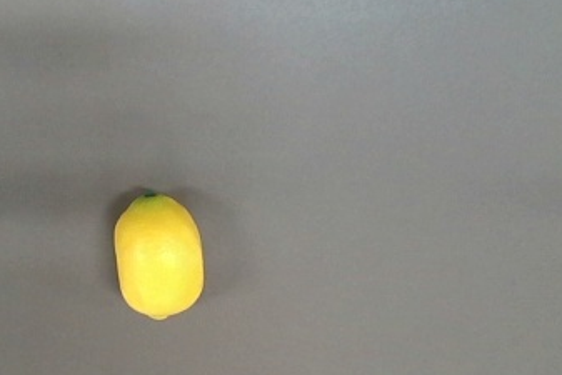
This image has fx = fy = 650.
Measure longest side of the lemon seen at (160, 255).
8.8 cm
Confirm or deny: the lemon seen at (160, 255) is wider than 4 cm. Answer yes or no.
yes
